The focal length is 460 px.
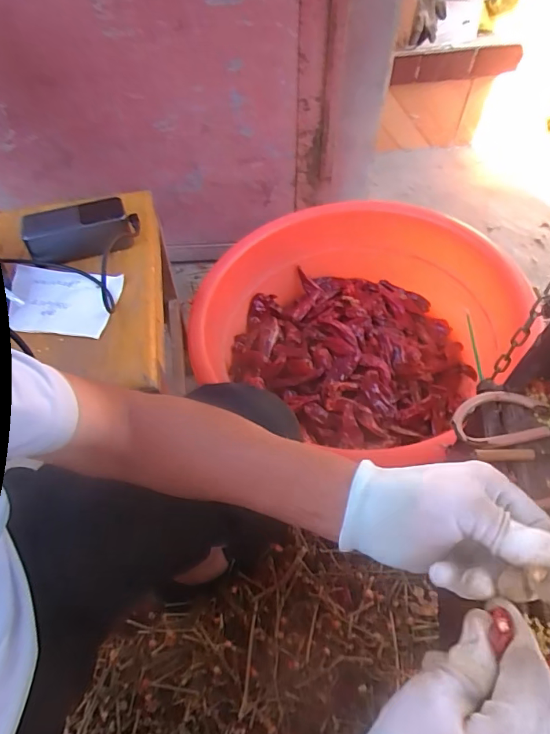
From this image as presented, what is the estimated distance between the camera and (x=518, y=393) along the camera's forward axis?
0.438m

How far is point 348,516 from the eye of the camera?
30.4 cm

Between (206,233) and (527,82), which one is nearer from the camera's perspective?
(206,233)

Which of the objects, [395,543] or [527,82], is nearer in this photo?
[395,543]

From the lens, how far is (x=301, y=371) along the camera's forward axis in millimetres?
835

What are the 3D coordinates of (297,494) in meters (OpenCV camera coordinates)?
(0.016, 0.090, 0.328)

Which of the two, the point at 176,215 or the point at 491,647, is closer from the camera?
the point at 491,647

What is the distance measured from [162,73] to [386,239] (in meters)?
0.526

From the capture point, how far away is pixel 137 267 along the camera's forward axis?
23.51 inches

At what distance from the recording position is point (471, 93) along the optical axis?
1268 mm

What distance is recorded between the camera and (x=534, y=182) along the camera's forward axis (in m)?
1.537

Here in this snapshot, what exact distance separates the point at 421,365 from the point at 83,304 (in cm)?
57.8

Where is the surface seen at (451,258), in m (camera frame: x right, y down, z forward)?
(0.359, -0.221, 0.942)

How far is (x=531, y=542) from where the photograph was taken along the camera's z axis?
0.854 ft

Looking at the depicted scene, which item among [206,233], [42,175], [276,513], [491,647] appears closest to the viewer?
[491,647]

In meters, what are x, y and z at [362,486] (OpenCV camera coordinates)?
(0.056, 0.076, 0.297)

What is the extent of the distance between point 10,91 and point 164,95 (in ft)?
0.917

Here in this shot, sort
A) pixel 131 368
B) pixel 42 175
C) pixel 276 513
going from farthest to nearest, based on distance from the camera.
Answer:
pixel 42 175, pixel 131 368, pixel 276 513

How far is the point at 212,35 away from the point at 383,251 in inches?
19.86

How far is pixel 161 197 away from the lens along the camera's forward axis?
1.047 metres

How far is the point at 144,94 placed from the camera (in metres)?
0.867

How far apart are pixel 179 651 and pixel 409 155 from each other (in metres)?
1.333

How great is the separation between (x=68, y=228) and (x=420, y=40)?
1.013m
